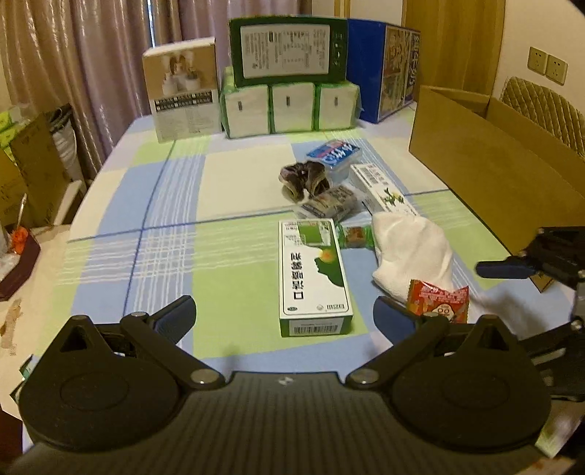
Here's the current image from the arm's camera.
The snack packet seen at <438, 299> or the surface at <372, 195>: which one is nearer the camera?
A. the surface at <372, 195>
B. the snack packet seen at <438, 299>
B. the snack packet seen at <438, 299>
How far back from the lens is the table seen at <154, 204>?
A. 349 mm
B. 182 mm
A. 349 mm
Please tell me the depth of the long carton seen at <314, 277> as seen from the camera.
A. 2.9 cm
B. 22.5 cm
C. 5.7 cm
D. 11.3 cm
B. 22.5 cm
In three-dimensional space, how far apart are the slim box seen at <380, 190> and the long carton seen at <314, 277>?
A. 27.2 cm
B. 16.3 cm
B. 16.3 cm
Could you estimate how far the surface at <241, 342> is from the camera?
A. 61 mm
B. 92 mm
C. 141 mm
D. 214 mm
D. 214 mm
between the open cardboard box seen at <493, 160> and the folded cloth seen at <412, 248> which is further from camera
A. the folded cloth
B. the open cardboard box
B. the open cardboard box
